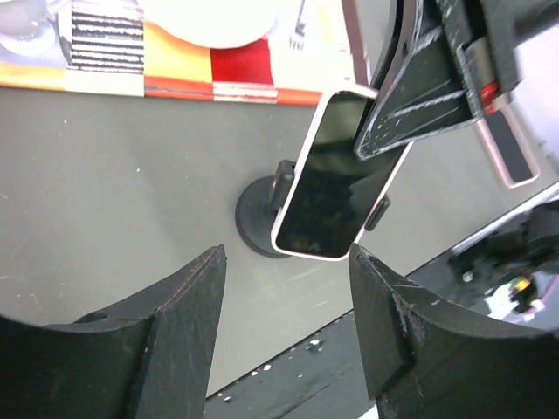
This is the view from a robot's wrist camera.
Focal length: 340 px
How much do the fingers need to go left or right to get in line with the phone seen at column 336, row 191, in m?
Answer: 0.04 m right.
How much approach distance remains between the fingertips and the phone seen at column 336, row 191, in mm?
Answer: Approximately 95 mm.
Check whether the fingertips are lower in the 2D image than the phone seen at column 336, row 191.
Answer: Yes.
